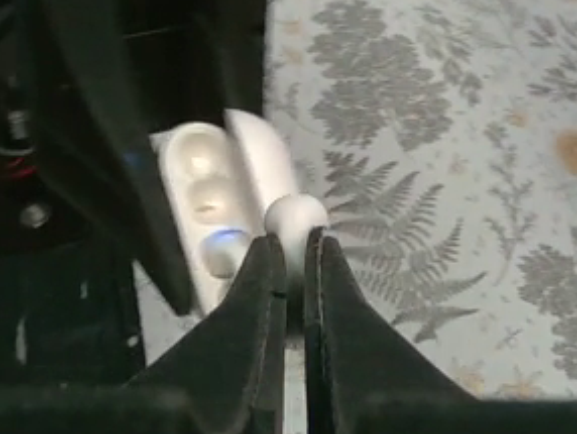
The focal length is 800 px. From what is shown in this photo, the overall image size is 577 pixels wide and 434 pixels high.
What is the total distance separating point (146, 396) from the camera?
0.036 m

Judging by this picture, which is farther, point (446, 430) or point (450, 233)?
point (450, 233)

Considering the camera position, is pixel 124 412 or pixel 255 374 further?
pixel 255 374

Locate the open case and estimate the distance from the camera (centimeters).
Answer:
[196, 186], 24.1 centimeters

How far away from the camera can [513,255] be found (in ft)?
1.799

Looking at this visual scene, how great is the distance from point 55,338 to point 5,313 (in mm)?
39

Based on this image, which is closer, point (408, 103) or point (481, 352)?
point (481, 352)

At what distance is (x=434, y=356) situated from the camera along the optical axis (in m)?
0.519

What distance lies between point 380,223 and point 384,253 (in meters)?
0.023

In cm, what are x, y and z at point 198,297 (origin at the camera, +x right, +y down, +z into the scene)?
(-2.7, 2.4, 24.1)

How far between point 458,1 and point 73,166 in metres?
0.472

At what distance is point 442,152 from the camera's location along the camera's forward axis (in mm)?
586

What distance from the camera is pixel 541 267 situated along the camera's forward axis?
54.4 centimetres

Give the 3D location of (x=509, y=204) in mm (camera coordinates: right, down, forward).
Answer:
(158, -9, 566)

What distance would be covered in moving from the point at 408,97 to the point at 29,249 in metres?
0.299

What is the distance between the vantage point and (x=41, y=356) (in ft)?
1.725

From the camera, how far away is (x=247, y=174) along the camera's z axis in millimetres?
232

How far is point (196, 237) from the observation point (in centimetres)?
23.8
